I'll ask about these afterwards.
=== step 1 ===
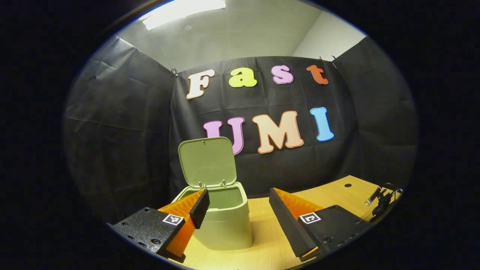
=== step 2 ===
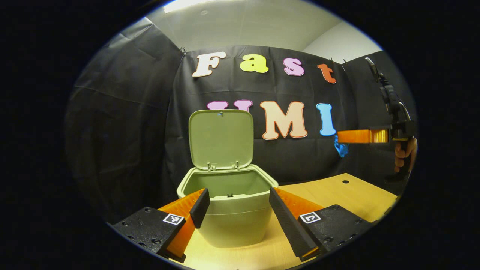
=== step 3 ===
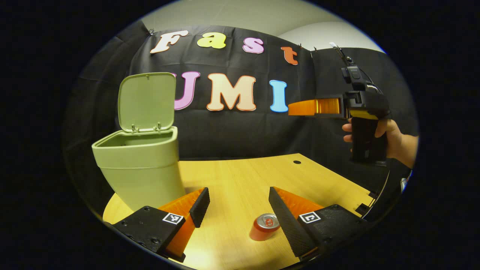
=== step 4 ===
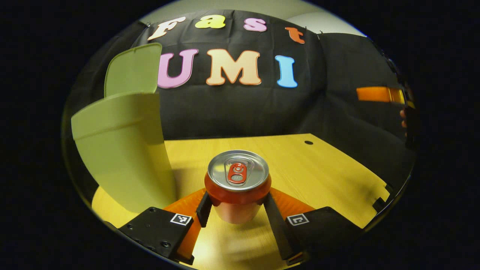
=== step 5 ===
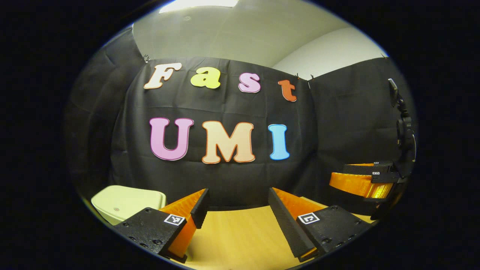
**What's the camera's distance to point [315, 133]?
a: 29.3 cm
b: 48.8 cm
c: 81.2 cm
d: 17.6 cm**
c

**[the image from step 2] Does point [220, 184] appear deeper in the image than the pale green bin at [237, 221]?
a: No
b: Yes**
b

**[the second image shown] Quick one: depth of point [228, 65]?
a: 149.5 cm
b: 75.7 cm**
b

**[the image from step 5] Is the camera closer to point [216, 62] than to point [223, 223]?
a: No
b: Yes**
a

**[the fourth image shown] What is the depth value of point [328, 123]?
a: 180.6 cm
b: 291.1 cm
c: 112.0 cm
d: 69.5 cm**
d

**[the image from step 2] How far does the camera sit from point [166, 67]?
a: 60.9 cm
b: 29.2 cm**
a

